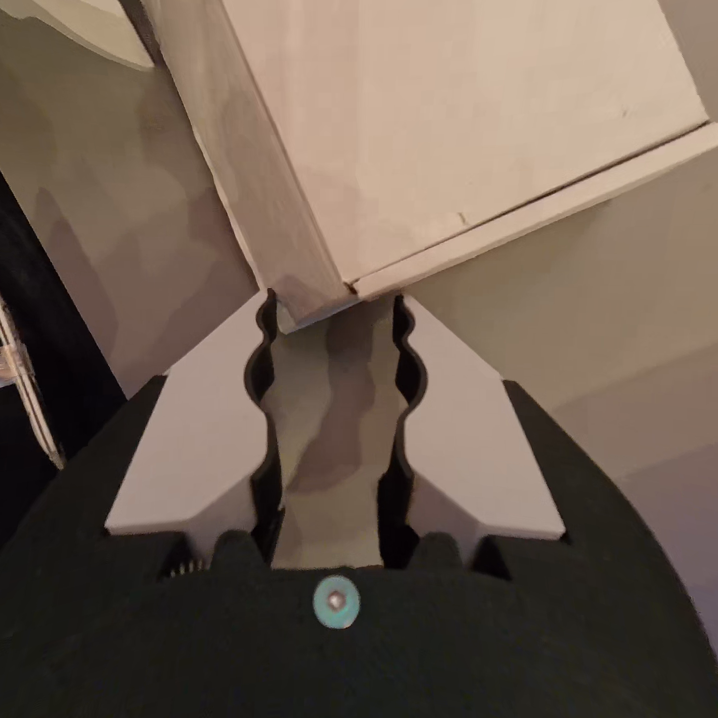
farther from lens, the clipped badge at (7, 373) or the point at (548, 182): The clipped badge at (7, 373).
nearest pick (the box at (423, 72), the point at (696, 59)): The box at (423, 72).
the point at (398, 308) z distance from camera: 0.125 meters.
